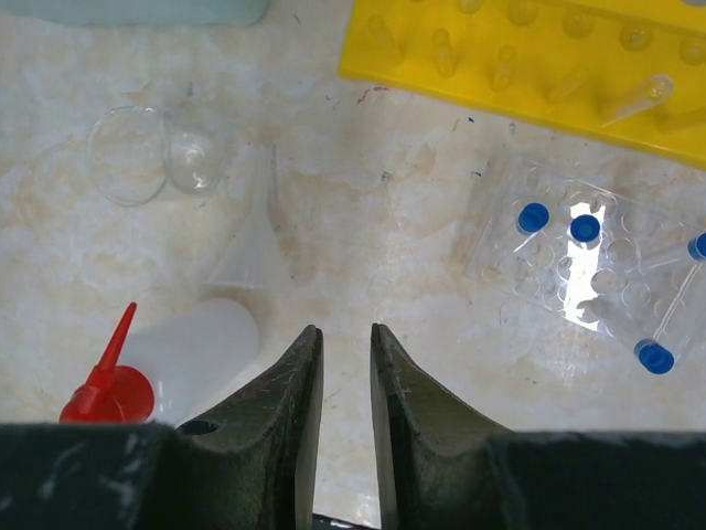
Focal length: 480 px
how far is the spot at (45, 223) from the spot at (77, 34) in real life
Answer:
The distance is about 14.8 cm.
Tell which is farther away: the spot at (265, 383) or the spot at (45, 223).
Answer:
That's the spot at (45, 223).
How long would a straight line from the spot at (421, 296) to the spot at (701, 77) be?
Answer:
Estimated: 20.2 cm.
